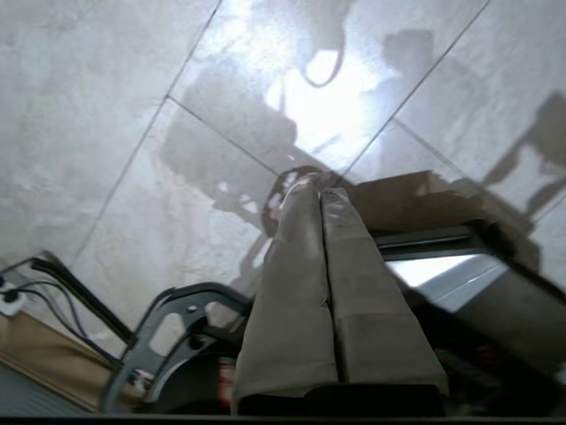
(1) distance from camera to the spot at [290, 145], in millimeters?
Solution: ~692 mm
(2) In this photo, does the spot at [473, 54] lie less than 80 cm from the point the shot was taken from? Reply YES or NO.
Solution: YES
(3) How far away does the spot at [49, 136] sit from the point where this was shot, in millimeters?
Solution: ~727 mm
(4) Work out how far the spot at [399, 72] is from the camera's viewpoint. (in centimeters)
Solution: ~62.4 cm
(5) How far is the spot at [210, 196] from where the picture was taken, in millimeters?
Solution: ~747 mm
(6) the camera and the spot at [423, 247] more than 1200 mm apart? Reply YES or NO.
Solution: NO
